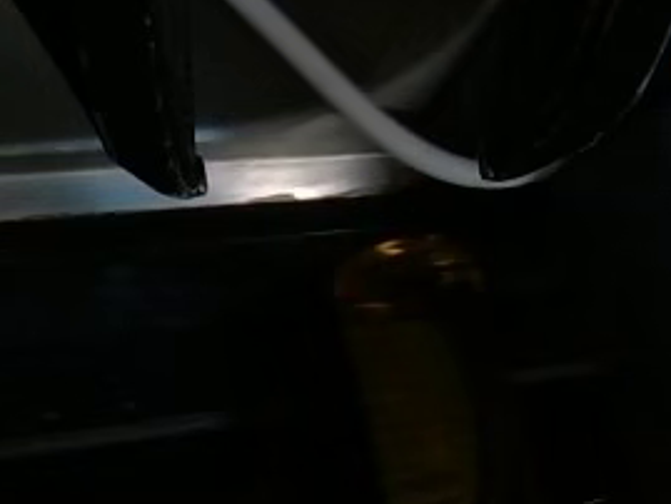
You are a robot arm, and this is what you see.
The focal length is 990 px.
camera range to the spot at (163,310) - 446 mm
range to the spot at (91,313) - 430 mm
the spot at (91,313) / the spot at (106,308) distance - 7 mm
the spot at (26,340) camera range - 427 mm
